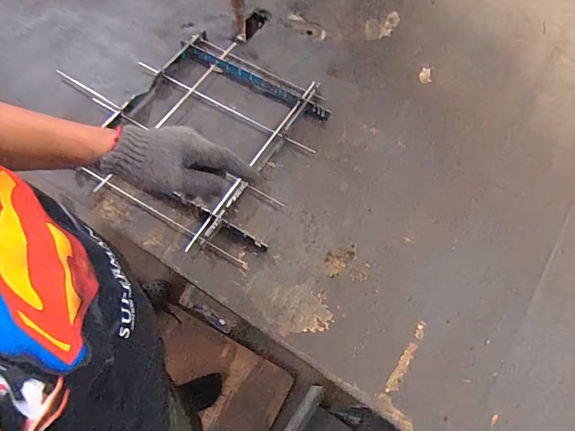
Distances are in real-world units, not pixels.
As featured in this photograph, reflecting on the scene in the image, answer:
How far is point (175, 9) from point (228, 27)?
126 mm

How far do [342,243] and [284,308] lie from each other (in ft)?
0.46

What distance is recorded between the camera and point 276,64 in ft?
2.50

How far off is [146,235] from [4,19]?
561 millimetres

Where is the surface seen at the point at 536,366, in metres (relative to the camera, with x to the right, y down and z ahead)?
(0.345, 0.210, 0.550)

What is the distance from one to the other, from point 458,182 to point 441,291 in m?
0.20

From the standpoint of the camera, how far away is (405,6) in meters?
0.86

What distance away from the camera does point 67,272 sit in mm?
319

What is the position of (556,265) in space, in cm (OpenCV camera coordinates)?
(41.0, 7.7, 61.7)

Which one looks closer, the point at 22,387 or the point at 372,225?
the point at 22,387

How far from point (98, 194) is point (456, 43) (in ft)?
2.45

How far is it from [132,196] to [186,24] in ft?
1.28

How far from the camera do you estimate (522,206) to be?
66.1cm

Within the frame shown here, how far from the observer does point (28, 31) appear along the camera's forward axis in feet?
2.48

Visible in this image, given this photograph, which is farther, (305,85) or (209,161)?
(305,85)

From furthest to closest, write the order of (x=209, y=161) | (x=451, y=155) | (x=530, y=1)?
(x=530, y=1) > (x=451, y=155) > (x=209, y=161)

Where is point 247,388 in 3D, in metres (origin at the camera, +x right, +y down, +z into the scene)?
(-0.133, 0.583, 1.295)

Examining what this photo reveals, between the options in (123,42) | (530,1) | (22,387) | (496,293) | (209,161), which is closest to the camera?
(22,387)

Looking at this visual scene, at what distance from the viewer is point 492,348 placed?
22.04 inches

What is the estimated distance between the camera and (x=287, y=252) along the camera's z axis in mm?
607

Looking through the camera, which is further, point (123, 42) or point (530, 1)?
point (530, 1)

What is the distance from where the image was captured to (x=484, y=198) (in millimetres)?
672

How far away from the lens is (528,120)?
743mm
